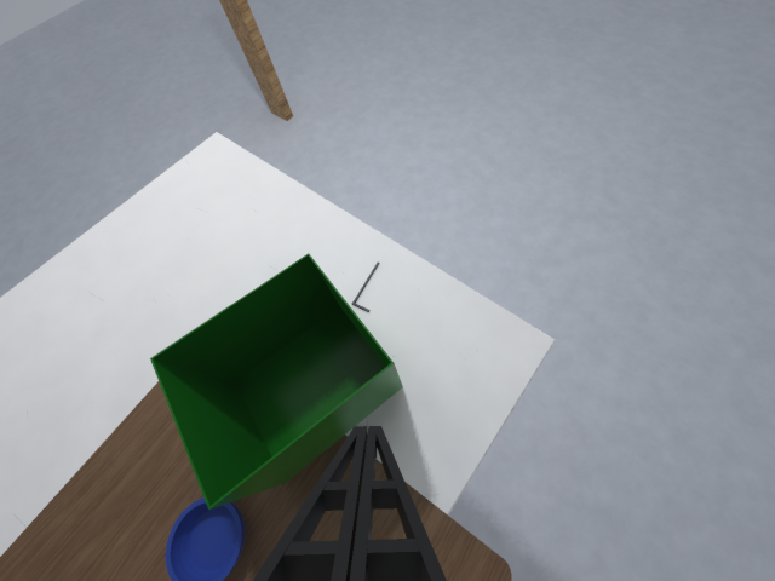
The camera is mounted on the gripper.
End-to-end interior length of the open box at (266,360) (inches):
6 inches
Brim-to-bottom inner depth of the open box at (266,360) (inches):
5 inches
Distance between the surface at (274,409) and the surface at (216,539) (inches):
5 inches
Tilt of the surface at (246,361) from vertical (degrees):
0 degrees
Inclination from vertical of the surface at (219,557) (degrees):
89 degrees
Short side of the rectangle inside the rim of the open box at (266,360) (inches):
5 inches
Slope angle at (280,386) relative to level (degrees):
0 degrees
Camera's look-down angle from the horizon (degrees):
64 degrees
